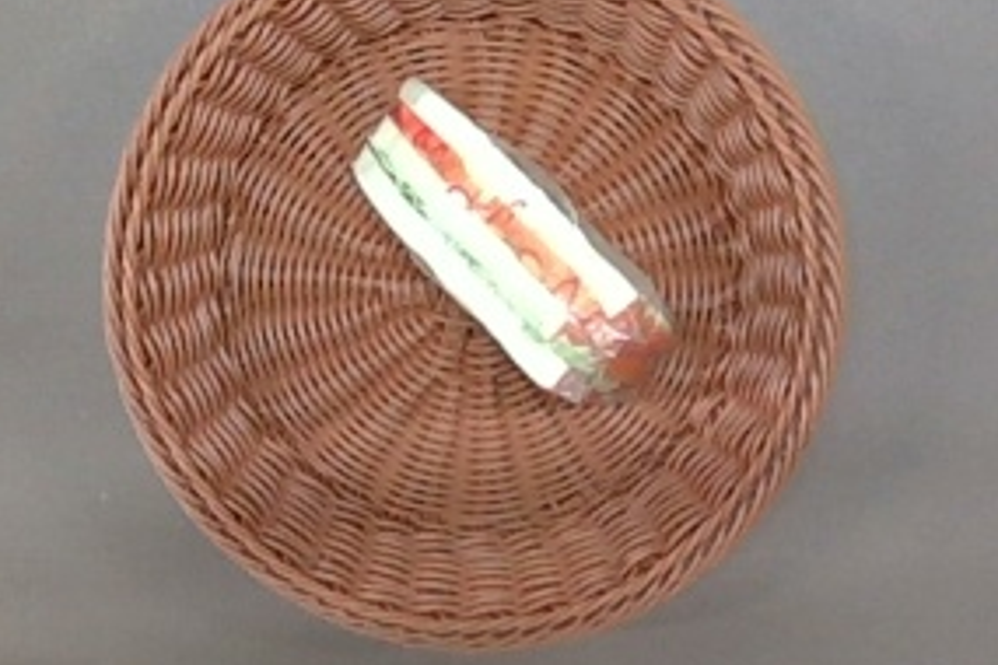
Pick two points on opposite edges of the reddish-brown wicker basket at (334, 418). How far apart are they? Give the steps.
Physical size: about 28.9 cm
Edges: (106, 276), (842, 276)
Size in the image = 842 - 106 = 736 px
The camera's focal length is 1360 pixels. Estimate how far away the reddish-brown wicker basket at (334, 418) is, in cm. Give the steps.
Distance = focal length * physical size / size in the image = 1360 * 28.9 / 736 = 53.4 cm
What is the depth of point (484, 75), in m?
0.558
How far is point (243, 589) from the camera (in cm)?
61.9
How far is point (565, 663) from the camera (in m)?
0.623
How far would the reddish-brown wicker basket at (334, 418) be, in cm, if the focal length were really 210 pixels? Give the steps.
Distance = focal length * physical size / size in the image = 210 * 28.9 / 736 = 8.2 cm
